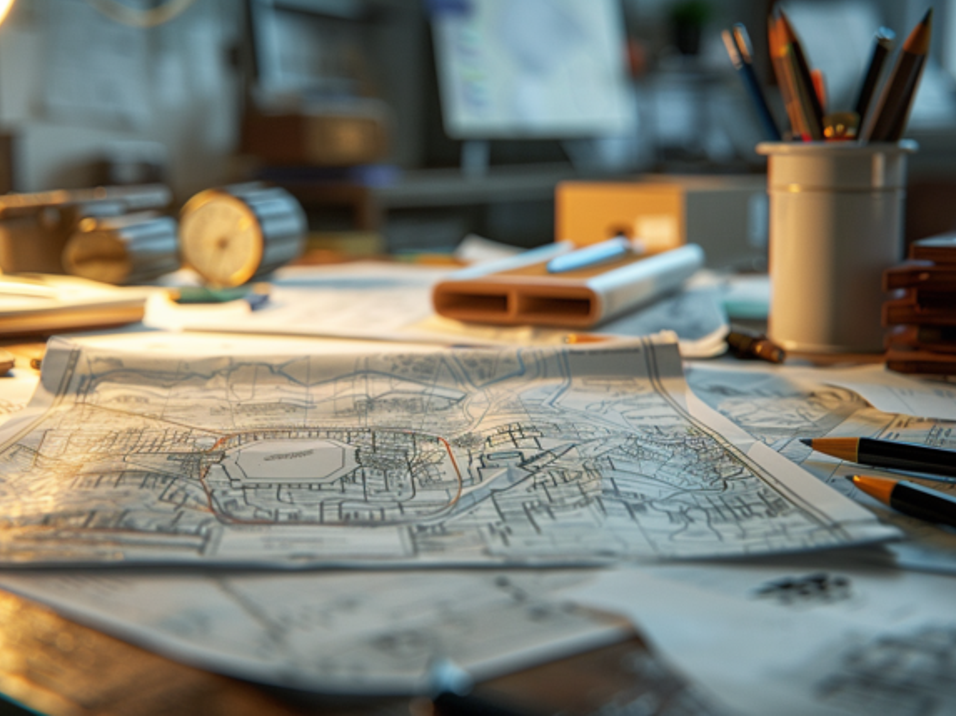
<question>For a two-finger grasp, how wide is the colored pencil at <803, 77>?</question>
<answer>7 mm.</answer>
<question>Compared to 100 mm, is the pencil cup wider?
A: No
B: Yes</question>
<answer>A: No</answer>
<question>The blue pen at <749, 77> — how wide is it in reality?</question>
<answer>9 mm.</answer>
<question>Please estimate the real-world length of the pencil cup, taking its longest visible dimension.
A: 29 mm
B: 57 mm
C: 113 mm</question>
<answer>C: 113 mm</answer>
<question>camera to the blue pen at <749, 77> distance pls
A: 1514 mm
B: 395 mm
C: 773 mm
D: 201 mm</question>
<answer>C: 773 mm</answer>
